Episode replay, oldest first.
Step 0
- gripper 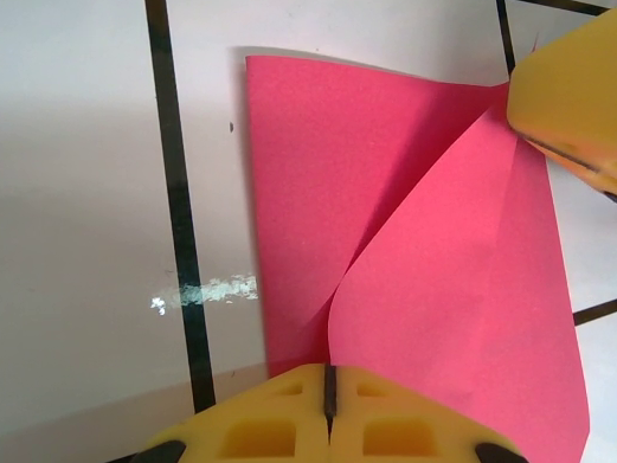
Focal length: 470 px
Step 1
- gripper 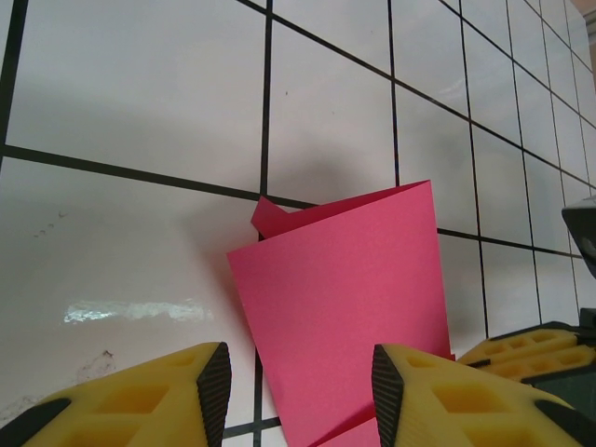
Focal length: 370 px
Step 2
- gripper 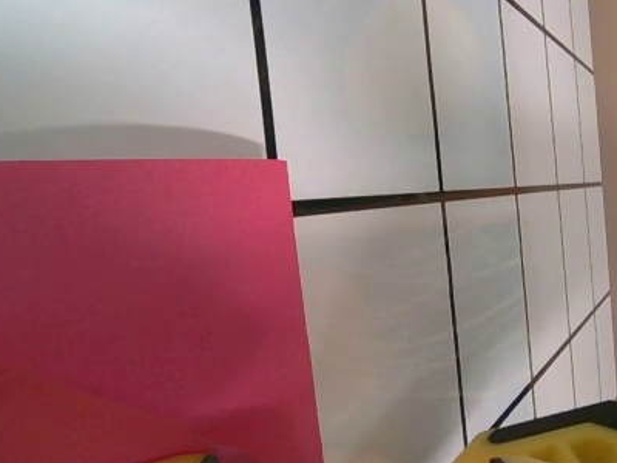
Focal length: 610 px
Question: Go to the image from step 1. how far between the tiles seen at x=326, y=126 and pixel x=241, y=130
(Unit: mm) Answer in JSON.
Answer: {"result_mm": 55}

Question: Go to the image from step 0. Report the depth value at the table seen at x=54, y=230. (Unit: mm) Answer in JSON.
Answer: {"result_mm": 78}

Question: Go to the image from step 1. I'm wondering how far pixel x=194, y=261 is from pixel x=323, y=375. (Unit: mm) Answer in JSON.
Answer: {"result_mm": 75}

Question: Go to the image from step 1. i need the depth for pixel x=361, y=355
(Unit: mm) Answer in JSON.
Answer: {"result_mm": 163}

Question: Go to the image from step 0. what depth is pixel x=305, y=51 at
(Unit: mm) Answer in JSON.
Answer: {"result_mm": 103}

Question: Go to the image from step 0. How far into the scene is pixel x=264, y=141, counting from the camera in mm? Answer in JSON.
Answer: {"result_mm": 96}

